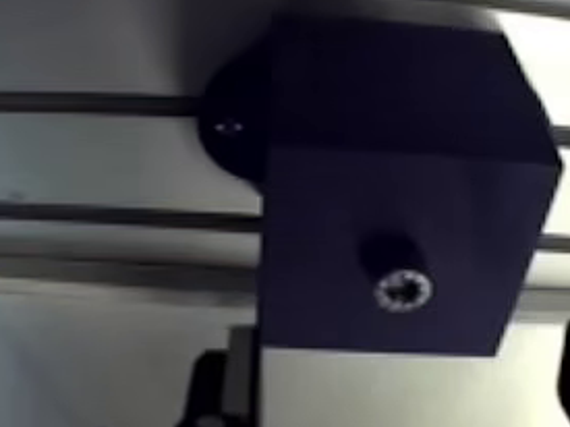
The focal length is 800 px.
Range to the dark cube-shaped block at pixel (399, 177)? 194 mm
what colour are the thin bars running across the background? dark grey
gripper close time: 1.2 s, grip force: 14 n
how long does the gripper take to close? the gripper close time is 1.2 s.
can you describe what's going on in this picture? a big dark block with a short round peg sticking out of its front fills much of the view, with a dark rounded part behind it on the left. thin dark bars run across a pale background, and some black parts poke in along the bottom and right edges. the image is a bit blurry.
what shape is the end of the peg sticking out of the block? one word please round
